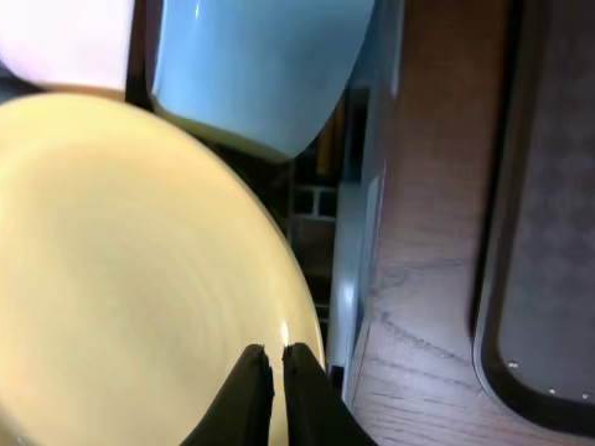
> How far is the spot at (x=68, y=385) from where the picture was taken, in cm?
Approximately 16.7 centimeters.
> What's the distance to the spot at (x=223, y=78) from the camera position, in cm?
Looks like 12.4 centimeters.
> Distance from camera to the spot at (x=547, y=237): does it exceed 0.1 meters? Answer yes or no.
Yes
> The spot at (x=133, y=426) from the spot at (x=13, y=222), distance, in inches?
I get 3.9 inches.
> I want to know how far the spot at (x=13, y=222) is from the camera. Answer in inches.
It's 6.2 inches away.
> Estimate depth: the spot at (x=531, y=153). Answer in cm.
The spot at (x=531, y=153) sits about 20.2 centimeters away.
